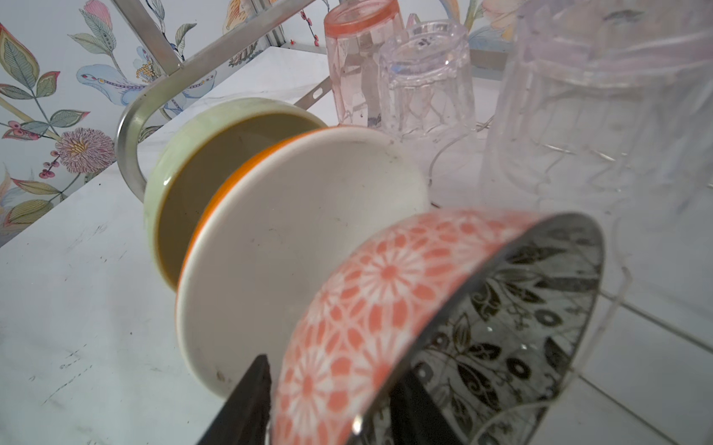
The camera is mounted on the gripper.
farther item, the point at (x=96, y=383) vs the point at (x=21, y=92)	The point at (x=21, y=92)
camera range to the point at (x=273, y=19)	205 mm
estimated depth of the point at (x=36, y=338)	279 mm
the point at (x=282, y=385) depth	65 mm
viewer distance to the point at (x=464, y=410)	130 mm
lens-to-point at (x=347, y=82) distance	223 mm
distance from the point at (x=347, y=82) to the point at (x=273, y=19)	72 mm
